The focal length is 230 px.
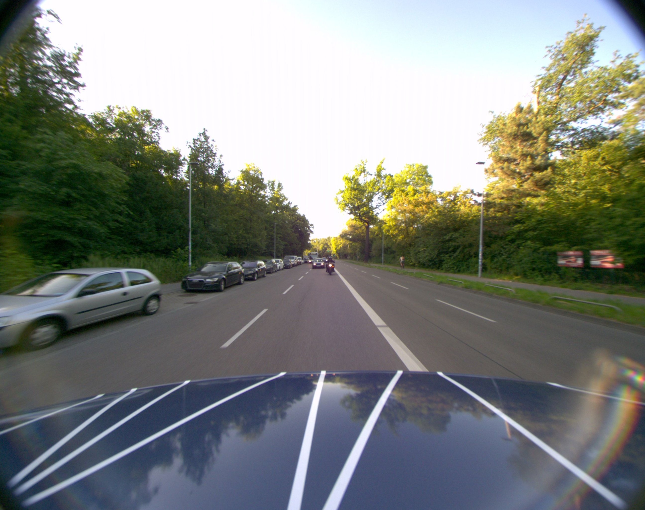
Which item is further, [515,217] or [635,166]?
[515,217]

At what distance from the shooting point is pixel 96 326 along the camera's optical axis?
523 centimetres

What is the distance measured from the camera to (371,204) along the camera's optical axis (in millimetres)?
42226

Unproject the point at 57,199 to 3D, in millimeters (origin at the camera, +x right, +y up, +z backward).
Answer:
(-11420, 2499, -9717)

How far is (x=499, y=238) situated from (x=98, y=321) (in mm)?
22776

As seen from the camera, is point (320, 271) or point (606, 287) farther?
point (320, 271)

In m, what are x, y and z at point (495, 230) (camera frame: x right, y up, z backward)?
(12.88, 2.02, -16.98)

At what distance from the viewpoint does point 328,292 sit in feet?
35.0

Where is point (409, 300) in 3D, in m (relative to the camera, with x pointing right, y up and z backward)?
(3.35, -1.69, -8.87)

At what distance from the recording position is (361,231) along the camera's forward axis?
220ft

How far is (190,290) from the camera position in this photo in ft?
34.9

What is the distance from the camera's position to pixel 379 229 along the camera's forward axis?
60987 mm

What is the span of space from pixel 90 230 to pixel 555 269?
25.3 meters

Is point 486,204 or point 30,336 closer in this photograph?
point 30,336

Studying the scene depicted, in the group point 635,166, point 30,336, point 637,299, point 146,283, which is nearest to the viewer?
point 30,336

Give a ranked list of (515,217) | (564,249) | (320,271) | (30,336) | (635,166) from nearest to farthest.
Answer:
(30,336) → (635,166) → (564,249) → (515,217) → (320,271)

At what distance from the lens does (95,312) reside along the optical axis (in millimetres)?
5188

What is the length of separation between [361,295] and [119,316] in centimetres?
787

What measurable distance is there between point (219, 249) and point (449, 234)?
978 inches

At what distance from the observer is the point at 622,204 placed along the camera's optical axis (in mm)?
9237

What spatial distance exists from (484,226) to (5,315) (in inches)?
957

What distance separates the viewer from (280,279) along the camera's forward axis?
714 inches

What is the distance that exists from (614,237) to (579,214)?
10.1 ft
